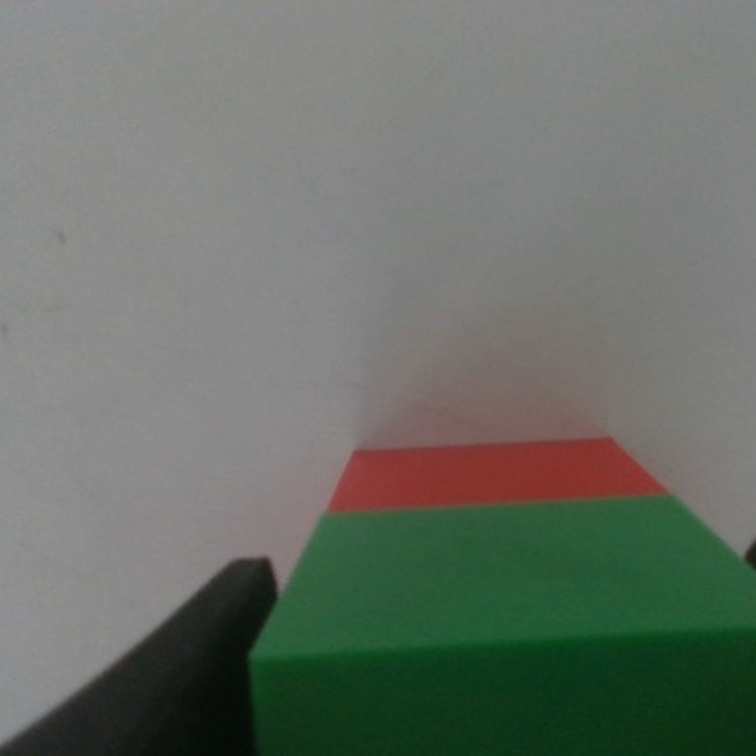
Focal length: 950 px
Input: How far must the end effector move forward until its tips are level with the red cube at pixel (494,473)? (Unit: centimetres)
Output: 3.8 centimetres
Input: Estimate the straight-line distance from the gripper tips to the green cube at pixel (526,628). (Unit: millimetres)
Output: 31 millimetres
